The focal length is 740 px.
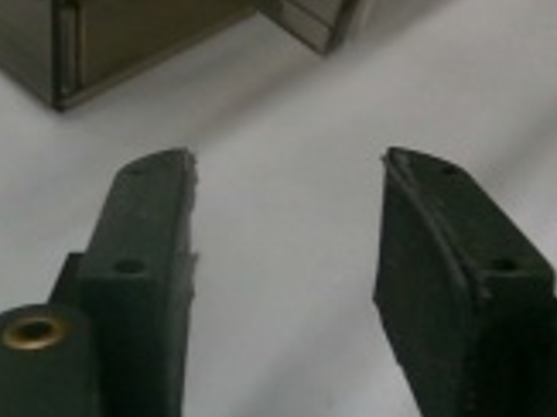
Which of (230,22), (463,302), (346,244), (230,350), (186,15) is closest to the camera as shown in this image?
(463,302)

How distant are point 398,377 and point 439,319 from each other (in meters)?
0.087

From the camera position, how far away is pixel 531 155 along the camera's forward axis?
0.228 metres

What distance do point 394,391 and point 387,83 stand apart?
10.8cm

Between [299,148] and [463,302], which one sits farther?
[299,148]

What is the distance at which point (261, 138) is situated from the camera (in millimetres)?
208

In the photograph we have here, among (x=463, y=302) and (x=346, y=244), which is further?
(x=346, y=244)

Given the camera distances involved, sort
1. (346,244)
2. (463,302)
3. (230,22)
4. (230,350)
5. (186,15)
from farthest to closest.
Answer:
1. (230,22)
2. (186,15)
3. (346,244)
4. (230,350)
5. (463,302)

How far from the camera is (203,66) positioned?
224 mm

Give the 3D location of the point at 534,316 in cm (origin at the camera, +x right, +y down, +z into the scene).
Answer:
(2.5, 1.0, 7.6)

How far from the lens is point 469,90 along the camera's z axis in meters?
0.244

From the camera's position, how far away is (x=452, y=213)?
0.086m

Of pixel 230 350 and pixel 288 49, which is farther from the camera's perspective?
pixel 288 49

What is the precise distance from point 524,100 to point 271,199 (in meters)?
0.102

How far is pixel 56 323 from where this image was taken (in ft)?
0.223

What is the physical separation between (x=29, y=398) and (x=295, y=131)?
0.525 ft

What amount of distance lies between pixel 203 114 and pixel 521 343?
146mm

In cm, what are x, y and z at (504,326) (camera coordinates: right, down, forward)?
(2.2, 1.2, 7.6)

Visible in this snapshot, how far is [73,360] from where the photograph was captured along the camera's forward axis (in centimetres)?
6.3

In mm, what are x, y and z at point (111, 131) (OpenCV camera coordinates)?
(-46, -21, 197)

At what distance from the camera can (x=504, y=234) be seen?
0.082 meters

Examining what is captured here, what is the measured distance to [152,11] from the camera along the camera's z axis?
20.3 centimetres
